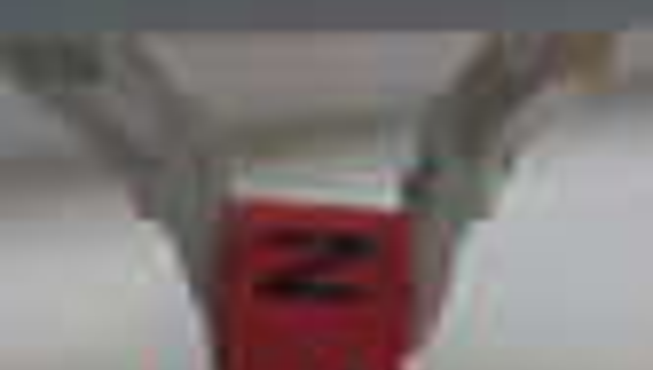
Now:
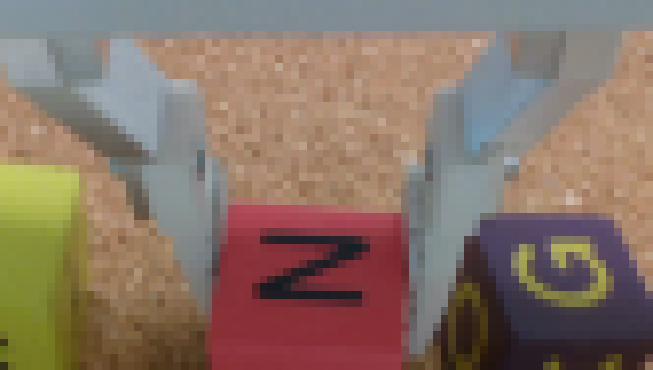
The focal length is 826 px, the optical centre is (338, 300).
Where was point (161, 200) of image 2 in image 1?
moved
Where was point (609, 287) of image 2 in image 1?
out of view
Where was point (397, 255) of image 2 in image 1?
moved
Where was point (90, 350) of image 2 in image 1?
out of view
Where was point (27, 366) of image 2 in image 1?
out of view
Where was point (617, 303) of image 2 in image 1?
out of view
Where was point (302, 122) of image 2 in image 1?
out of view
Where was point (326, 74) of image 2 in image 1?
out of view
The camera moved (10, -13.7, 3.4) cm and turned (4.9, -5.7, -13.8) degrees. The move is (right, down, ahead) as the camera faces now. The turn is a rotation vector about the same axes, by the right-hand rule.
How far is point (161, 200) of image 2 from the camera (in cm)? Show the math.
Match in image 1: it moved, so can't triangulate
Depth by eye ≈ 14.7 cm
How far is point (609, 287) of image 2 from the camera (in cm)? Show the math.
Match in image 1: out of view, so can't triangulate
Depth by eye ≈ 17.1 cm
